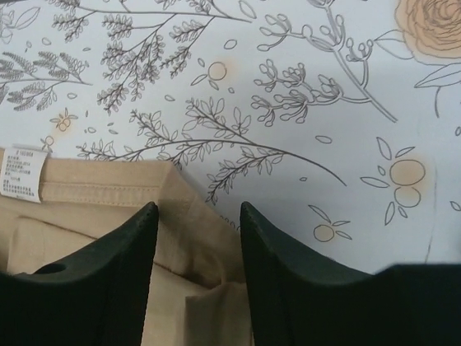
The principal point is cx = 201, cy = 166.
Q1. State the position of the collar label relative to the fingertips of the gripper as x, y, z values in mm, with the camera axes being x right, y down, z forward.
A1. -104, -15, 43

